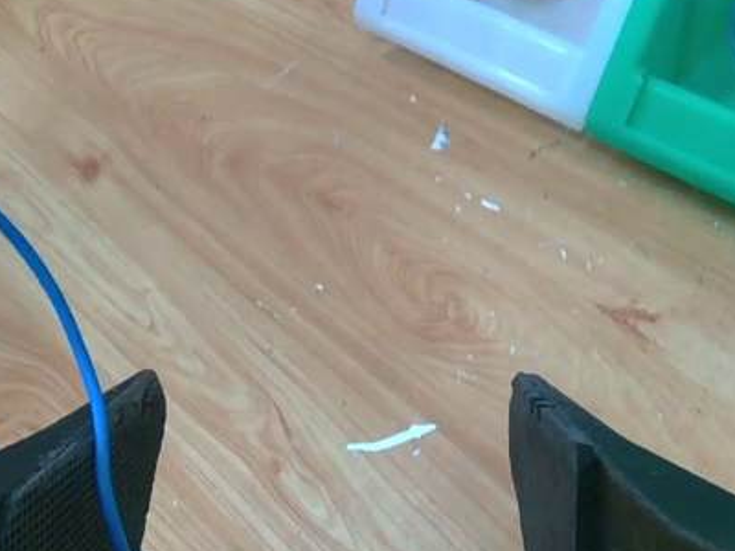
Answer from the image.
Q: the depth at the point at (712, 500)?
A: Looks like 87 mm.
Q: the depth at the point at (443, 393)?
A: Looks like 297 mm.
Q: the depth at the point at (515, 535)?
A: Looks like 267 mm.
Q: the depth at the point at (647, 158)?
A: Looks like 295 mm.
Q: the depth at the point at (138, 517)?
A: Looks like 131 mm.
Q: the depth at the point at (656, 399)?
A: Looks like 279 mm.
